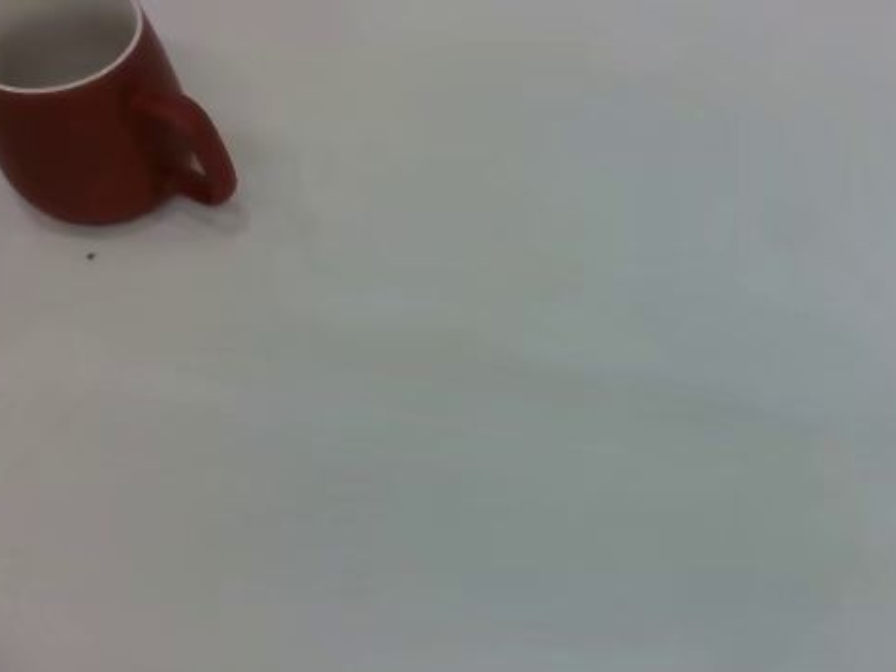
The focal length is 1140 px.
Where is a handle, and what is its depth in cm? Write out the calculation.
Position in the image: (212, 187)
Opposite edges: (158, 93), (222, 202)
Size in pixels = sqrt((222 - 158)^2 + (202 - 93)^2) = 126 px
Actual size ≈ 6.1 cm
Depth = focal length * actual size / size in pixels = 1140 * 6.1 / 126 = 55.2 cm
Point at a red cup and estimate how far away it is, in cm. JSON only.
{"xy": [95, 133], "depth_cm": 52.2}
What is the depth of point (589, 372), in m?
0.557
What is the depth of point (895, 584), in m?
0.512
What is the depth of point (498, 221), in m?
0.599
